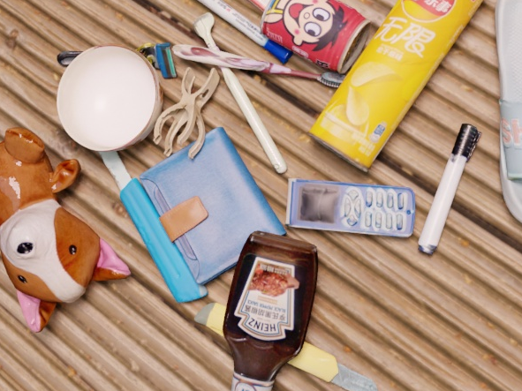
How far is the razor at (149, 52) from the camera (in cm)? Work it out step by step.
Edges: (57, 61), (174, 61)
Physical size parallel to the image plane ≈ 12.9 cm
Size in the image = 174 - 57 = 117 px
Focal length ≈ 810 px
Depth = focal length · physical size / size in the image = 810 · 12.9 / 117 = 89.3 cm
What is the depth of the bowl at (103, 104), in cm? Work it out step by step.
Edges: (109, 45), (109, 151)
Physical size parallel to the image plane ≈ 11.3 cm
Size in the image = 151 - 45 = 106 px
Depth = focal length · physical size / size in the image = 810 · 11.3 / 106 = 86.3 cm
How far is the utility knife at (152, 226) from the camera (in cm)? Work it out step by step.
Edges: (101, 151), (194, 300)
Physical size parallel to the image plane ≈ 18.5 cm
Size in the image = √((194 - 101)² + (300 - 151)²) = 176 px
Depth = focal length · physical size / size in the image = 810 · 18.5 / 176 = 85.1 cm
